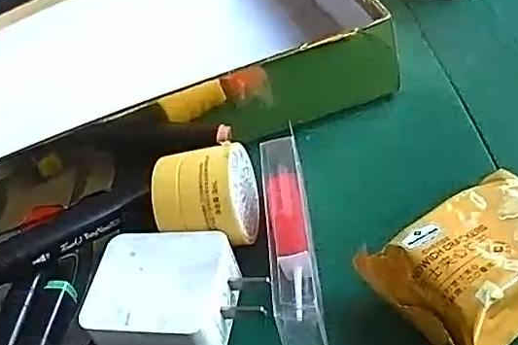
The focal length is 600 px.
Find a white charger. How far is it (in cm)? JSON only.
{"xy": [155, 297], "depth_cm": 20.9}
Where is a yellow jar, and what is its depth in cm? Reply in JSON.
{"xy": [204, 190], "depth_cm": 22.2}
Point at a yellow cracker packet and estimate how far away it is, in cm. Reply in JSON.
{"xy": [487, 269], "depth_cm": 16.2}
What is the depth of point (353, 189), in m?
0.246
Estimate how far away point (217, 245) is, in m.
0.216
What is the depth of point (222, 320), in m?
0.207
